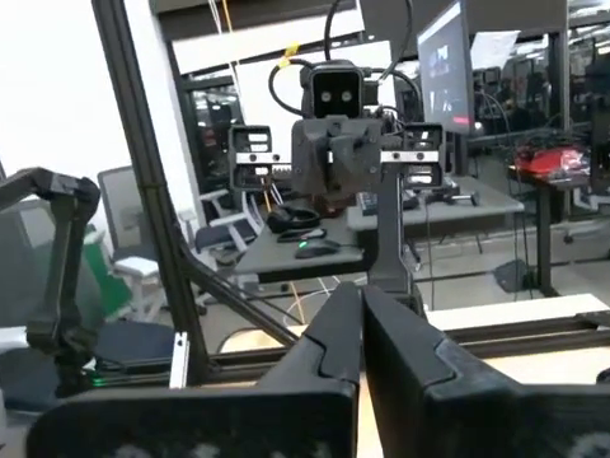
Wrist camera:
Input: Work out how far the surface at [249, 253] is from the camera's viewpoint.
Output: That's 128.8 centimeters.
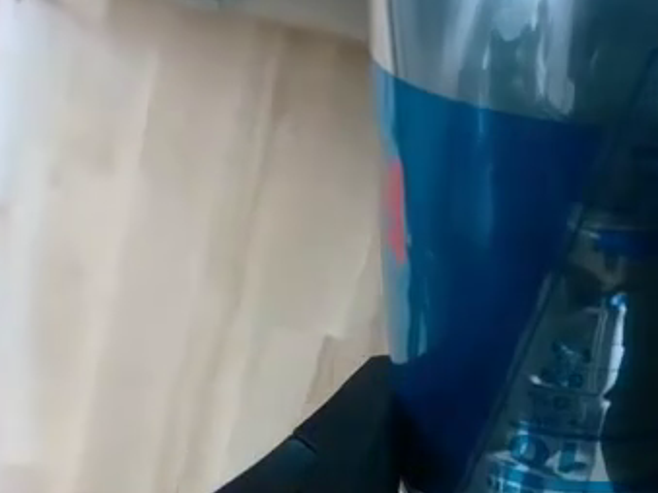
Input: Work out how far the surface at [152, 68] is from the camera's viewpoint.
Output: That's 35.7 centimeters.
